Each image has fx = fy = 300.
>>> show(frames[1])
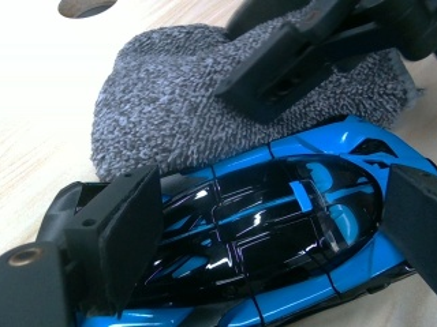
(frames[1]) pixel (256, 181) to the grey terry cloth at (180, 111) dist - 4 centimetres.
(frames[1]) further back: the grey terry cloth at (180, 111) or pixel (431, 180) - The grey terry cloth at (180, 111).
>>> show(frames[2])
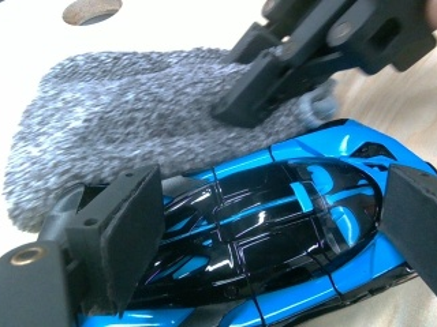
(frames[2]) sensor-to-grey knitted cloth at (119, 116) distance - 12 centimetres.
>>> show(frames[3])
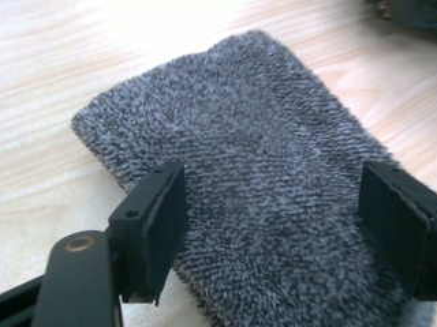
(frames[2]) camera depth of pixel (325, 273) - 9 centimetres.
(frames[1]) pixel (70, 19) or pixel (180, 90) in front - Pixel (180, 90).
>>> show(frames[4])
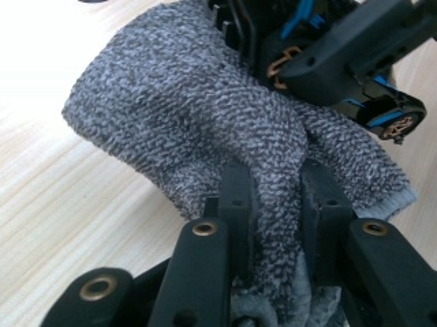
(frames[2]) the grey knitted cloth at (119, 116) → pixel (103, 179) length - 3 centimetres.
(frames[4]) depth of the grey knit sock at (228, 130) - 9 centimetres.
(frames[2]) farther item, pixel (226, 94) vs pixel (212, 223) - Pixel (226, 94).
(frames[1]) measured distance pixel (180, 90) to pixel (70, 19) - 17 centimetres.
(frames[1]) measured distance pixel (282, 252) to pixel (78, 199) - 6 centimetres.
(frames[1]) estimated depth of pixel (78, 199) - 9 centimetres.
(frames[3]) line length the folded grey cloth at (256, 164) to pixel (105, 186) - 7 centimetres.
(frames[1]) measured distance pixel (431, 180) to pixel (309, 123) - 5 centimetres.
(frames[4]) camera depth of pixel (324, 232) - 7 centimetres.
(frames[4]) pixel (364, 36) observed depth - 8 centimetres.
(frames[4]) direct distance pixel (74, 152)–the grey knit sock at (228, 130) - 16 centimetres.
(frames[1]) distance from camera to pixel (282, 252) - 9 centimetres.
